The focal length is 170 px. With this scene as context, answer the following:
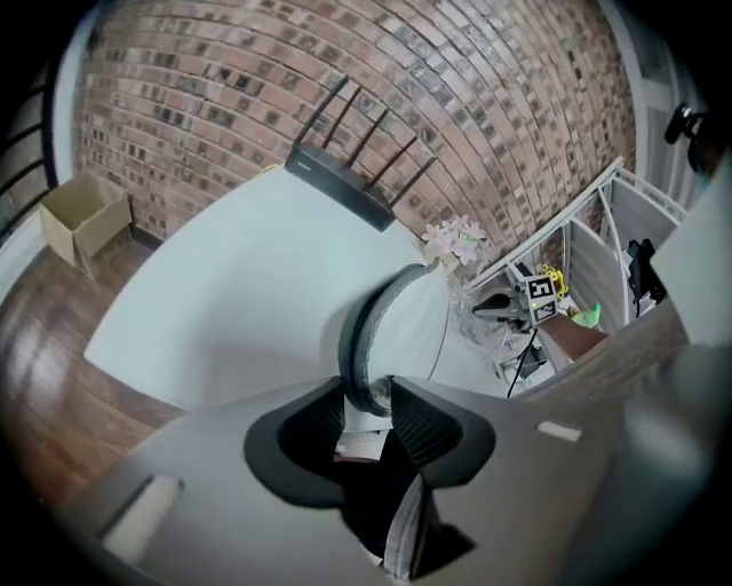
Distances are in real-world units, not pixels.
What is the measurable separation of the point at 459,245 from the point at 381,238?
24.1cm

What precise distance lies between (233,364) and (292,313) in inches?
2.24

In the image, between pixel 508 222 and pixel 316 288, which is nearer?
pixel 316 288

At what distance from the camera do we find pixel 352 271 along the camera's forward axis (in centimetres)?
21.6

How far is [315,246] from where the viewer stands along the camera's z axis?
0.196 metres

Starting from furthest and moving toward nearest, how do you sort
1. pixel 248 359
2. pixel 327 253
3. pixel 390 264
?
1. pixel 390 264
2. pixel 327 253
3. pixel 248 359

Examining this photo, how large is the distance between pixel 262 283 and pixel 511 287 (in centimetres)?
49.6

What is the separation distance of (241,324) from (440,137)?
66.3cm

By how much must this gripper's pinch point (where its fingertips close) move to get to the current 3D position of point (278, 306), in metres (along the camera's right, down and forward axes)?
(-0.074, -0.042, 0.015)

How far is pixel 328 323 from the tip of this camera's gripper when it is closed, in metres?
0.061

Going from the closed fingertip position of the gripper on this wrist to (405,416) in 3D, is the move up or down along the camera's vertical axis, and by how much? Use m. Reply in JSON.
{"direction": "down", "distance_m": 0.021}

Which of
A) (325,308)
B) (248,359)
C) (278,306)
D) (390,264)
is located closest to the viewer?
(248,359)

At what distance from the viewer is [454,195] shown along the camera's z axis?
0.542m

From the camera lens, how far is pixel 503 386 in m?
0.413

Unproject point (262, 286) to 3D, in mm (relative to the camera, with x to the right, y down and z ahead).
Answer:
(-80, -4, 124)

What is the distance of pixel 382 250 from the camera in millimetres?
325

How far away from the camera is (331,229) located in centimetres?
24.2

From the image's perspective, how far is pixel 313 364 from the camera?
0.120 m

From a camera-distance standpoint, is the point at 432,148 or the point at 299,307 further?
the point at 432,148

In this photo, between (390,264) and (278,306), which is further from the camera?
(390,264)

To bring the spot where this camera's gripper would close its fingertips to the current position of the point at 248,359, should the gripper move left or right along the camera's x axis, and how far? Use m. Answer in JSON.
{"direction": "left", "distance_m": 0.080}

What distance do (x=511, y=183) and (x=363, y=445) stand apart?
2.879ft

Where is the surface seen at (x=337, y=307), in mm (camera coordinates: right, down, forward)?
(-26, 16, 167)

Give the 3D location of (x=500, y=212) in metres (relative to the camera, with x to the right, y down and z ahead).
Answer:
(0.572, -0.334, 0.580)

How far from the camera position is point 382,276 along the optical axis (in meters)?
0.263

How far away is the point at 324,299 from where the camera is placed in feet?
0.528

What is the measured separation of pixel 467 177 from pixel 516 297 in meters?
0.446
